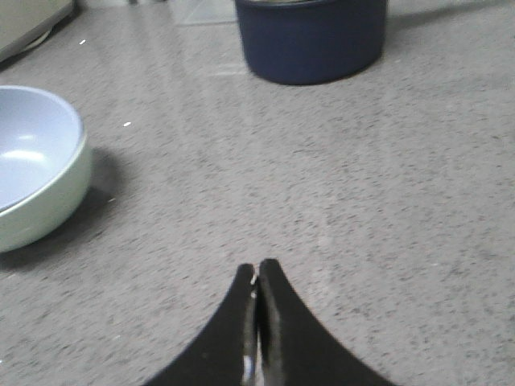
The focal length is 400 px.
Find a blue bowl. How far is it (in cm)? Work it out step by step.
Pixel: (310, 42)
Endpoints: (242, 42), (383, 42)
Size in the image = 383 - 242 = 141 px
Real size: about 14.8 cm
Distance from the camera = focal length * real size / size in the image = 400 * 14.8 / 141 = 42.0 cm
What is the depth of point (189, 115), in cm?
40.3
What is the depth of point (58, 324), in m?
0.252
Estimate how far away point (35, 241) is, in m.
0.307
